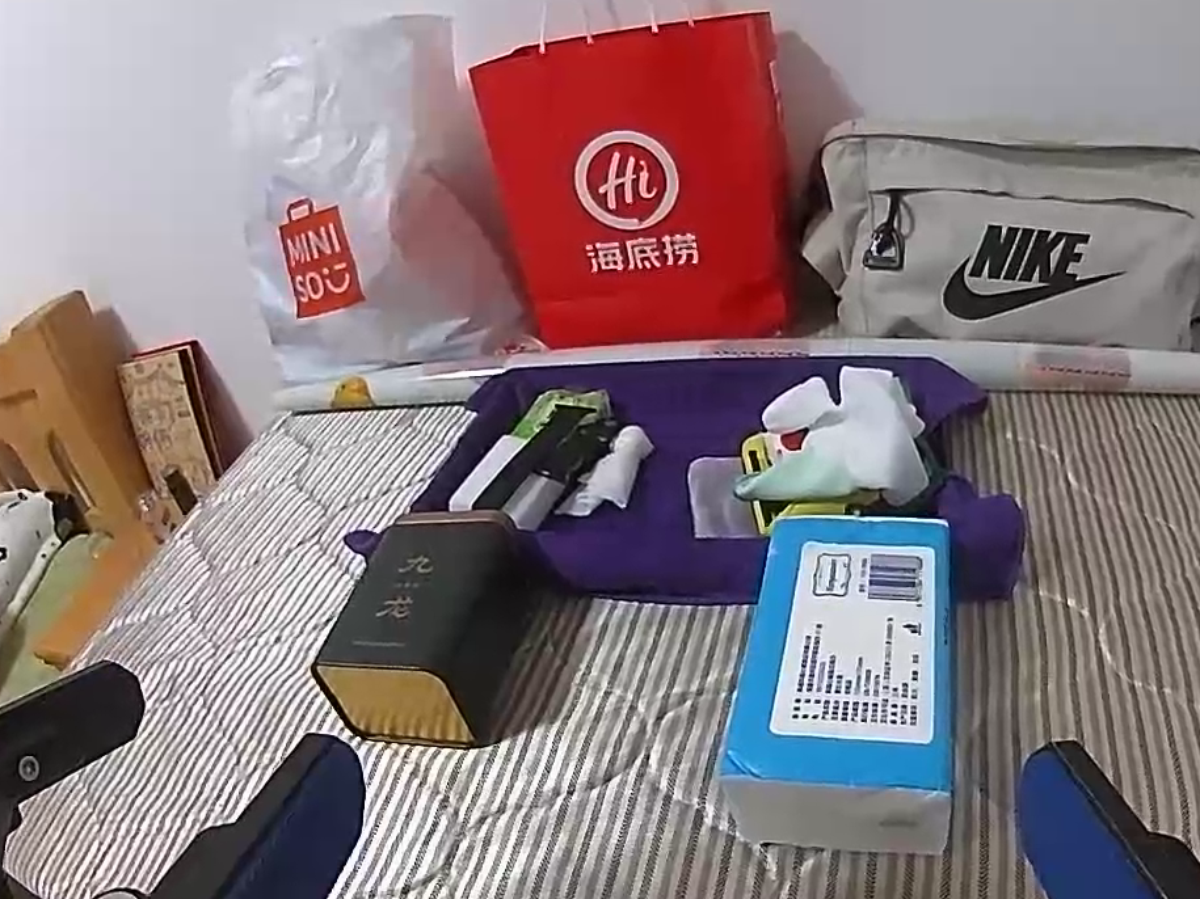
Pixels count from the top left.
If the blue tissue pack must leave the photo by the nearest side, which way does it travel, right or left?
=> right
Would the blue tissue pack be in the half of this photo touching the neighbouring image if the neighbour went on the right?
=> yes
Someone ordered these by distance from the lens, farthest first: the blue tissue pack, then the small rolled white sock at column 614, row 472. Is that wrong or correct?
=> wrong
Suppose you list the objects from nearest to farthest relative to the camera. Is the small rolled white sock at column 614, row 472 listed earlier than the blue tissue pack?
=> no
